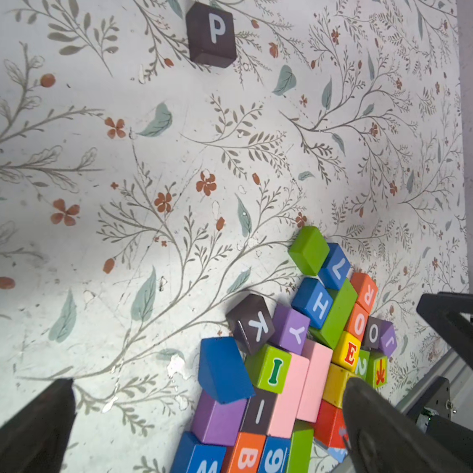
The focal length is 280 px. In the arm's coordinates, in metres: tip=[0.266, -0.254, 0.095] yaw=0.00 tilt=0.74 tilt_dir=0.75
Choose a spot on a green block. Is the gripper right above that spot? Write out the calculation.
Green block: pixel (309, 250)
Going straight down, the gripper lands at: (134, 320)
Offset right in the image ≈ 0.147 m
Offset up in the image ≈ 0.037 m
Image right, in the arm's axes = (cos(yaw), sin(yaw)) = (cos(0.00), sin(0.00)) = (1.000, 0.000)
Image up, in the arm's axes = (-sin(yaw), cos(yaw)) = (0.000, 1.000)
Move = offset right * image right + offset up * image up = 0.147 * (1.000, 0.000) + 0.037 * (0.000, 1.000) = (0.147, 0.037) m
Target = tip + move = (0.266, -0.254) + (0.147, 0.037) = (0.413, -0.217) m
Length of the move = sqrt(0.147^2 + 0.037^2) = 0.152 m
Lined up (within 0.02 m)? 0.152 >= 0.02, so no
